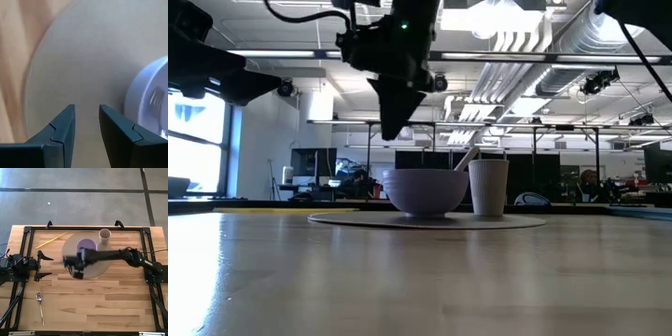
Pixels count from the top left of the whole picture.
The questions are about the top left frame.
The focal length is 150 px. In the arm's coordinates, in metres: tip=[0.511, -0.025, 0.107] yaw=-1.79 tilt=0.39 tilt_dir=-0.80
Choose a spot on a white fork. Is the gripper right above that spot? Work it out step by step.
White fork: at (155, 100)
Spot straight below the gripper: (65, 95)
Gap right in the image ≈ 0.150 m
Gap up in the image ≈ -0.010 m
Image right, in the arm's axes = (cos(yaw), sin(yaw)) = (cos(-1.79), sin(-1.79)) = (-0.217, -0.976)
Image up, in the arm's axes = (-sin(yaw), cos(yaw)) = (0.976, -0.217)
Move = gap right · image right + gap up · image up = 0.150 · (-0.217, -0.976) + (-0.010) · (0.976, -0.217) = (-0.042, -0.144) m
New position = tip + move = (0.511, -0.025) + (-0.042, -0.144) = (0.469, -0.169) m
Distance to move = √((-0.042)² + (-0.144)²) = 0.150 m
Lined up (within 0.02 m)? 0.150 ≥ 0.02, so no
